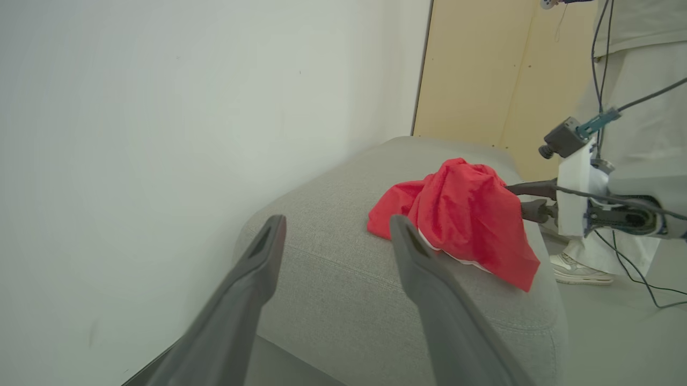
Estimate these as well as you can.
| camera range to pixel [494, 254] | 0.319 m |
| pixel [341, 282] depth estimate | 0.368 m |
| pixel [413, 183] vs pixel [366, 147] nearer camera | pixel [413, 183] |
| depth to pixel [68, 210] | 0.326 m |
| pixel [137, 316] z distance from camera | 0.444 m |
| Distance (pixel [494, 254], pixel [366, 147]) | 0.902 m |
